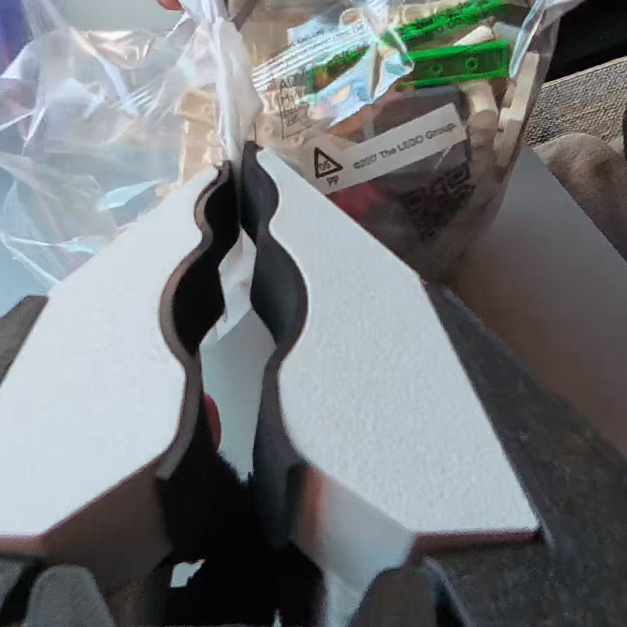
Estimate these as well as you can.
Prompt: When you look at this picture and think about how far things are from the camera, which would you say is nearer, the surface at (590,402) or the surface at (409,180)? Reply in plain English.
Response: The surface at (409,180) is in front.

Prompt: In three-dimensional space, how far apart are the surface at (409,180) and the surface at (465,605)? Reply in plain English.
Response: Just about 11.0 cm.

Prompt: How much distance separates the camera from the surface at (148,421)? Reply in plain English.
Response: Maybe 7.6 cm.

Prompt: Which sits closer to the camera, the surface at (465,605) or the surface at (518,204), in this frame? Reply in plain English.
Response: The nearer one is the surface at (465,605).

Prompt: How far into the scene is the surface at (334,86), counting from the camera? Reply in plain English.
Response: 15.0 cm, roughly.

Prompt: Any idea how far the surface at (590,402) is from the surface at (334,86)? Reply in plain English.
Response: Roughly 14.3 cm.

